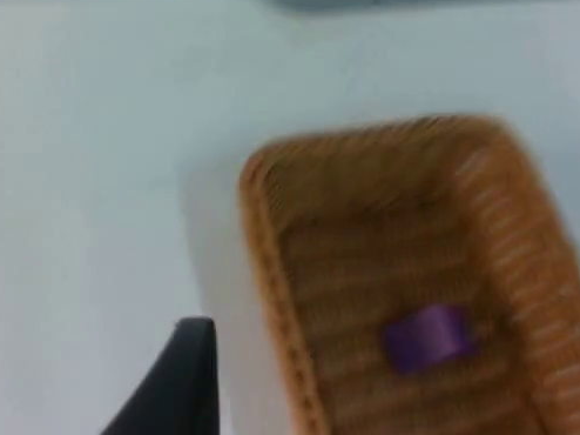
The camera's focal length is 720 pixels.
Input: After exchanging the two side halves of this picture, would the right half contain the part of the basket at (405, 270)?
Output: no
Input: Scanning this image left to right, as in English, would you reach the block at (426, 338) after or before the centre?
Output: after
